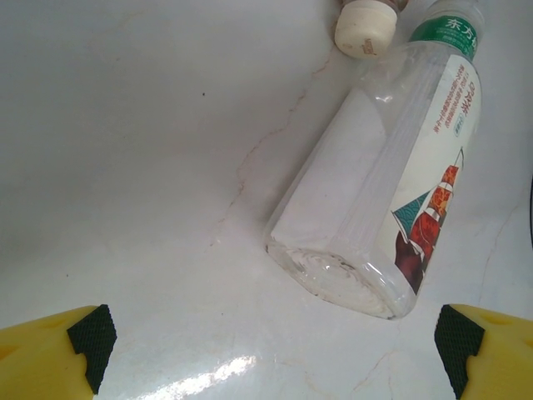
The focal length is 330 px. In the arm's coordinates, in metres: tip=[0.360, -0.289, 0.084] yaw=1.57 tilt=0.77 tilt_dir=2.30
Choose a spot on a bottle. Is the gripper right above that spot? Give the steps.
Bottle: pixel (365, 29)
Going straight down, the gripper lands at: (189, 283)
Error right in the image: about 0.087 m
Error up in the image: about 0.128 m
Image right, in the arm's axes = (cos(yaw), sin(yaw)) = (cos(1.57), sin(1.57)) = (0.001, 1.000)
Image up, in the arm's axes = (-sin(yaw), cos(yaw)) = (-1.000, 0.001)
Move = error right * image right + error up * image up = 0.087 * (0.001, 1.000) + 0.128 * (-1.000, 0.001) = (-0.128, 0.087) m
New position = tip + move = (0.360, -0.289) + (-0.128, 0.087) = (0.232, -0.202) m
Length of the move = sqrt((-0.128)^2 + 0.087^2) = 0.155 m
Lined up (within 0.02 m)? 0.155 >= 0.02, so no
